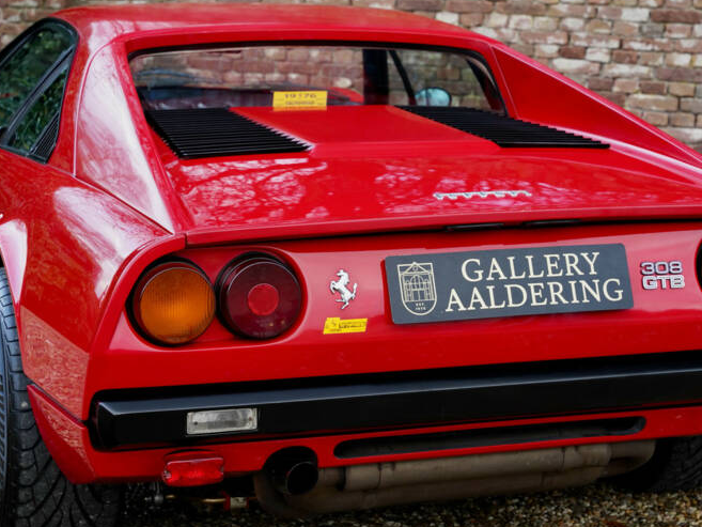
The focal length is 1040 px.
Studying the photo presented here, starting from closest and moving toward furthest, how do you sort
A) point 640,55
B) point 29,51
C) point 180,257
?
1. point 180,257
2. point 29,51
3. point 640,55

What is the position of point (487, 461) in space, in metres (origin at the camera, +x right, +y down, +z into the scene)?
(0.29, 0.42, 2.25)

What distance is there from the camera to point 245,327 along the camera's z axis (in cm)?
195

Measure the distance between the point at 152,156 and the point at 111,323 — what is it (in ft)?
1.56

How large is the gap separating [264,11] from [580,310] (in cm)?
159

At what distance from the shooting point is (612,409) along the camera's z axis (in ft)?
7.14

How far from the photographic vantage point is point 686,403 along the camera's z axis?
225cm

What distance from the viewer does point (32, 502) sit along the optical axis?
2.33 m

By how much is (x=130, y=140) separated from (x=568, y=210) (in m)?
0.97

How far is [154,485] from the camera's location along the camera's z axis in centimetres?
233

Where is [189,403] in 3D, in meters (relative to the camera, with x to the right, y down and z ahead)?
(-0.29, 0.26, 1.93)

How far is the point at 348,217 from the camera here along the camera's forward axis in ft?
6.62

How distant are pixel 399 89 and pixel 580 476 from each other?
151 centimetres

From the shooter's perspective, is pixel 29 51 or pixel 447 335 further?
pixel 29 51

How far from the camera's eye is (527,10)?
7347 mm

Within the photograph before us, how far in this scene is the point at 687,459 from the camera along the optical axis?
2857 mm

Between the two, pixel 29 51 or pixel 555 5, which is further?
pixel 555 5

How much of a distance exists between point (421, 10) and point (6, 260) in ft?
18.2

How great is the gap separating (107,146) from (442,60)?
4.98 m

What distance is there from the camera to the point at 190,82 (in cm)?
349

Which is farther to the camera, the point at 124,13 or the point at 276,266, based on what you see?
the point at 124,13

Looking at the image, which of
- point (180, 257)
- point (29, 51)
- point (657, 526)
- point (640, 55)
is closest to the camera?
point (180, 257)

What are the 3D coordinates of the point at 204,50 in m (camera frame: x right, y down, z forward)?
(-0.41, -0.59, 2.89)
